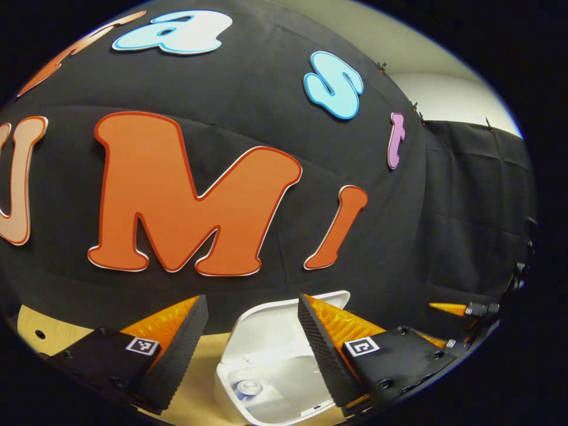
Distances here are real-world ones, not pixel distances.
What is the direct line distance between the spot at column 384, row 335 and the spot at column 126, row 232? Round it. Write numbers in words.
Answer: thirteen inches
What is the direct line distance between the spot at column 332, row 125 and the spot at column 139, row 93? Round it. Write numbers in words.
Answer: sixteen inches
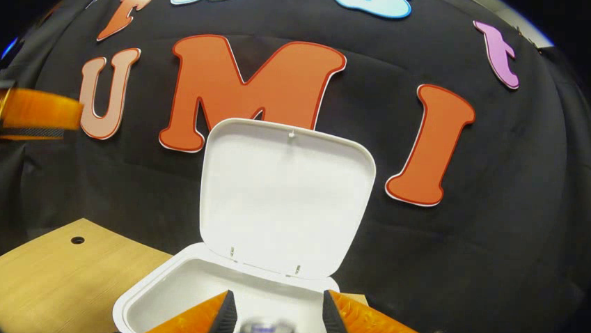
What is the direct line distance between the spot at column 198, row 254 and the spot at column 383, row 272? Round it. Write numbers in words.
Answer: nineteen inches
What is the direct line distance between the spot at column 273, row 245 and the spot at column 400, row 266? Round it. Write numbers in words.
Answer: seventeen inches
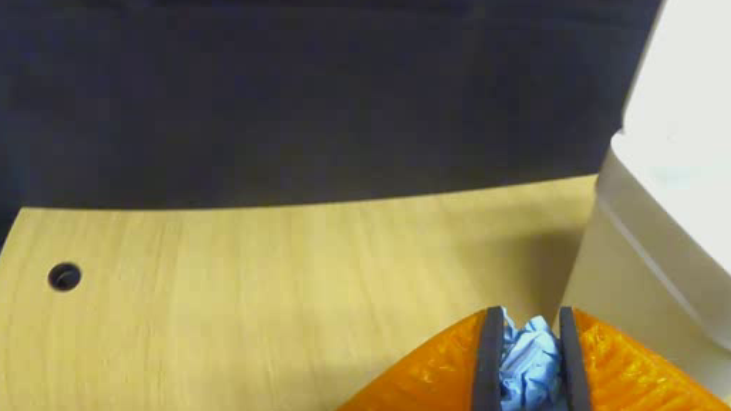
What is the direct line distance between the spot at column 198, row 231 and the spot at column 413, row 266? Round it. Write numbers in words.
Answer: eleven inches
What is the direct line distance between the spot at column 165, row 201 and the spot at column 679, row 327? Round it. Write numbers in words.
Answer: twenty-one inches
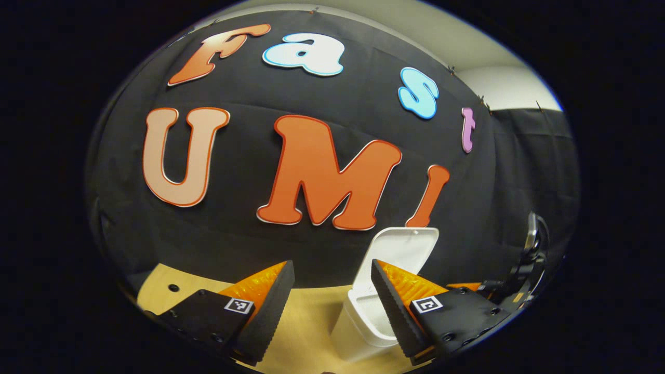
What is the direct line distance between the spot at column 324, row 179 and the spot at column 195, row 169? Round it. Write numbers in words.
Answer: thirteen inches
What is the direct line distance between the spot at column 208, row 225 and the spot at column 440, row 235? Round it. Write numbers in words.
Answer: thirty-six inches
